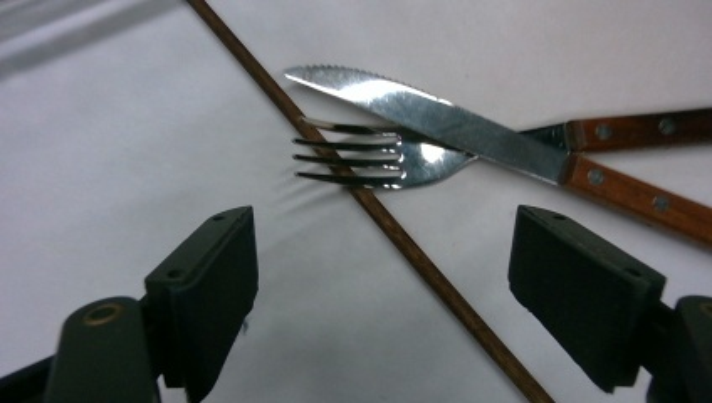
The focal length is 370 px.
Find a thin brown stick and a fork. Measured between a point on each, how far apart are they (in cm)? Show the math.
Thin brown stick: at (471, 319), depth ≈ 13.4 cm
Fork: at (402, 162), depth ≈ 13.6 cm
Gap across the image ≈ 6.4 cm
Depth gap = 13.6 - 13.4 = 0.2 cm
Distance = sqrt(gap across the image^2 + depth gap^2) = sqrt(6.4^2 + 0.2^2) = 6.4 cm
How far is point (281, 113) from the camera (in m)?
0.135
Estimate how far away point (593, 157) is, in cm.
14.5
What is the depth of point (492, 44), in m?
0.147
